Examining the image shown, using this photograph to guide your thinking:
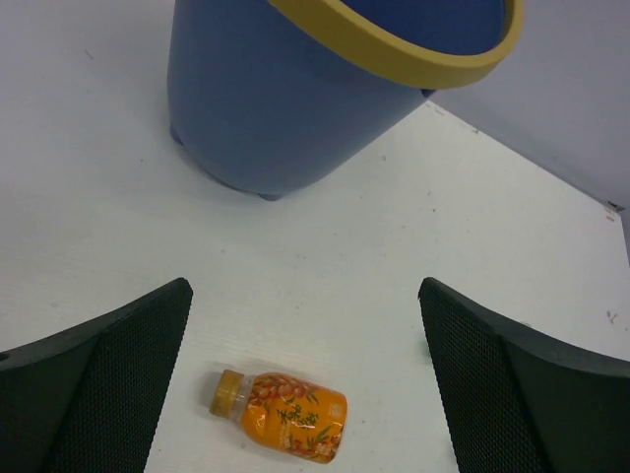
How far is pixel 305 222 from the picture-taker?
460 mm

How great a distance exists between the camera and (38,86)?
366 mm

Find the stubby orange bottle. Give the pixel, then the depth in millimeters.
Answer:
[290, 417], 325 millimeters

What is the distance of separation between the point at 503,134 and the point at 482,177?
5.59 inches

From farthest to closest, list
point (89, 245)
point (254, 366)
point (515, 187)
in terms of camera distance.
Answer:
point (515, 187), point (254, 366), point (89, 245)

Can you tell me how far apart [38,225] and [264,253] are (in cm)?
20.8

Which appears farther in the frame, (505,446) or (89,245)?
(89,245)

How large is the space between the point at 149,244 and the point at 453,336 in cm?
33.1

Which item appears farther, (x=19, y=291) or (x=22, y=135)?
(x=22, y=135)

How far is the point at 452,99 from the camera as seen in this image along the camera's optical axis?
67.2 cm

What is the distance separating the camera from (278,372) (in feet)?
1.174

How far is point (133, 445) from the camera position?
0.103m

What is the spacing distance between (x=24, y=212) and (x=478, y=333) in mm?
382

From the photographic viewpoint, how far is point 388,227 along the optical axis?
517 mm

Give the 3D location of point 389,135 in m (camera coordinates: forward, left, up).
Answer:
(0.571, -0.101, 0.155)

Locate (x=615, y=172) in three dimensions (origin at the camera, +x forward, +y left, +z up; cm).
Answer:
(77.8, -60.4, 13.7)

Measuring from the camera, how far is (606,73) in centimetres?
58.9

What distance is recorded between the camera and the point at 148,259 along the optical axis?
36.6 cm
